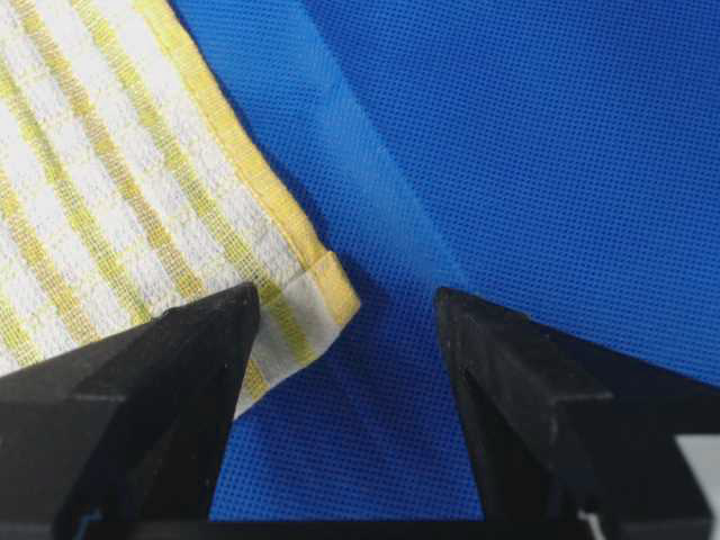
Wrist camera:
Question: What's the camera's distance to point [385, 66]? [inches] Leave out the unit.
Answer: 7.3

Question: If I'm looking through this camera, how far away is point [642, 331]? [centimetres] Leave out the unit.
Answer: 17.2

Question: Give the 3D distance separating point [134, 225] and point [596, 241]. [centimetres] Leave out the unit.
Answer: 10.9

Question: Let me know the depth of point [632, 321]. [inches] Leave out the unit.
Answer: 6.8

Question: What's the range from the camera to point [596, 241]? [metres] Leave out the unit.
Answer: 0.176

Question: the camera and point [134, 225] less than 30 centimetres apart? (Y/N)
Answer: Y

